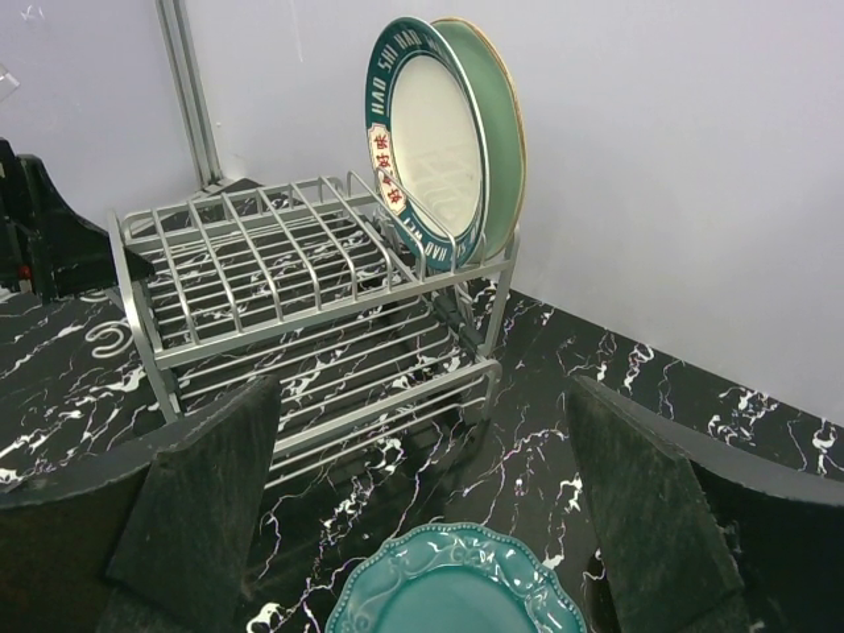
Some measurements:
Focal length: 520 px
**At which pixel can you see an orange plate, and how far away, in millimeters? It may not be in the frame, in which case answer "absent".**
absent

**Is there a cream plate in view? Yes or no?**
Yes

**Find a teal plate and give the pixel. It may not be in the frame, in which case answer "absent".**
<455, 588>

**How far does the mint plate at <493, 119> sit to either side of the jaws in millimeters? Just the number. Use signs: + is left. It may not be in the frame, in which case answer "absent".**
-49

